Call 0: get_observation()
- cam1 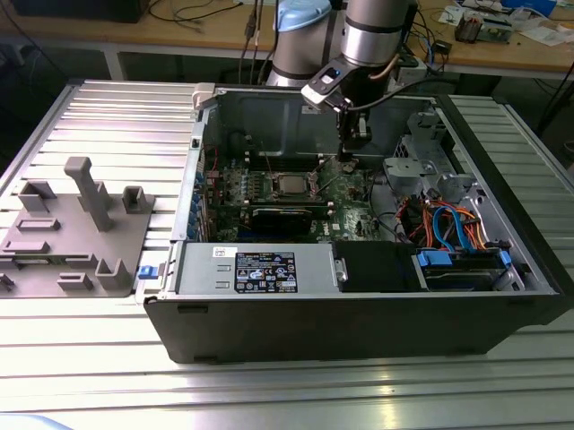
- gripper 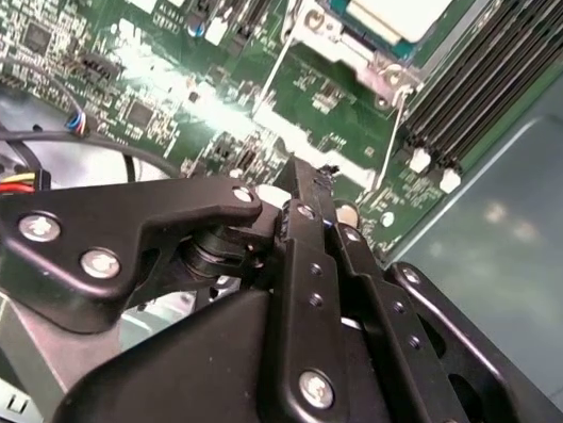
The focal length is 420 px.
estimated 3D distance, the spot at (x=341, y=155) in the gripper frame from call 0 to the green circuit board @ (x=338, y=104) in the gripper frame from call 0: 2.7 centimeters
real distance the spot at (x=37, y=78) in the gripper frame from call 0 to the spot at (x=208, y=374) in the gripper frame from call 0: 20.5 centimeters
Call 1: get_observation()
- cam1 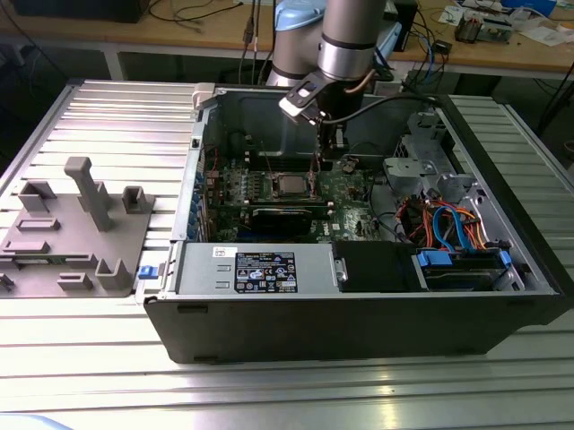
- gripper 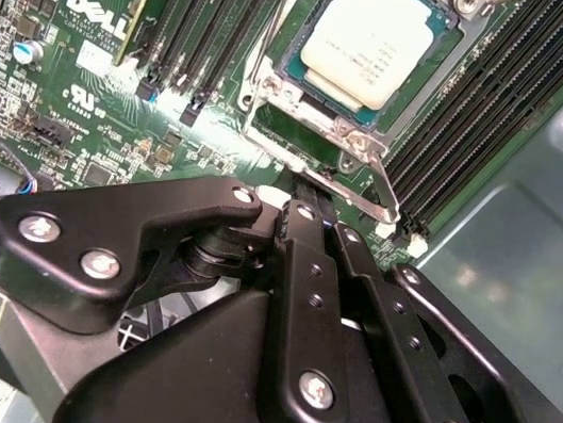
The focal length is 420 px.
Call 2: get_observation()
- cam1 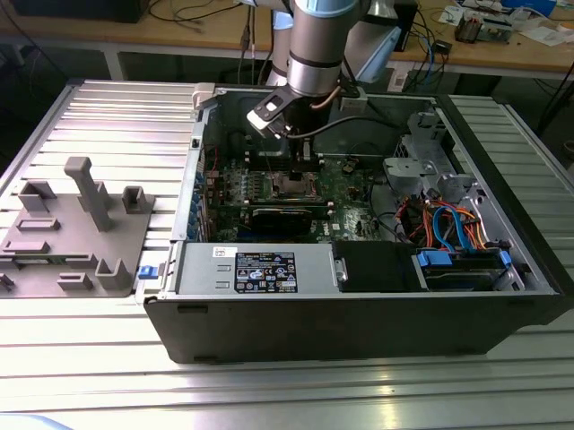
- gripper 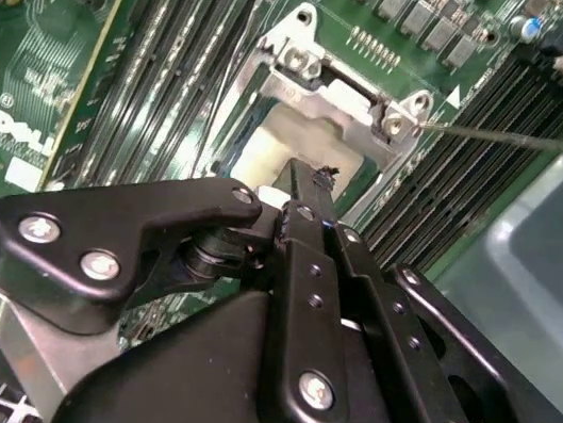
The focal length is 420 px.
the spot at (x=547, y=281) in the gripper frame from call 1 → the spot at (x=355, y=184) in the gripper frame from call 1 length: 9.1 centimeters
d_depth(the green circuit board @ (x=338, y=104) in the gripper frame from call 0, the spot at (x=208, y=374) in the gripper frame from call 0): 15.0 centimeters
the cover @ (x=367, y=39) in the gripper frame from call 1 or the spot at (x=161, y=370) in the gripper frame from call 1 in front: the spot at (x=161, y=370) in the gripper frame from call 1
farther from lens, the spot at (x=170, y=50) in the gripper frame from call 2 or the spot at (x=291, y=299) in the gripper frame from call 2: the spot at (x=170, y=50) in the gripper frame from call 2
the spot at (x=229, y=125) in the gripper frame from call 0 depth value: 21.9 centimeters
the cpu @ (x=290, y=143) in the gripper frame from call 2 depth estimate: 16.5 centimeters
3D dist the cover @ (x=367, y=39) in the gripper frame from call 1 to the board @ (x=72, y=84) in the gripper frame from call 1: 13.1 centimeters
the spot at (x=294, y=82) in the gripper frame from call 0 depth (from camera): 20.8 centimeters
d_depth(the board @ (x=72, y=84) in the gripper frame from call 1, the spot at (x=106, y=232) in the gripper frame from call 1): 11.2 centimeters
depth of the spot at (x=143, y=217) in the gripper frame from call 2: 8.4 centimeters
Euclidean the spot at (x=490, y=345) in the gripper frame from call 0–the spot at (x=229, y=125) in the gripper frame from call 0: 16.0 centimeters
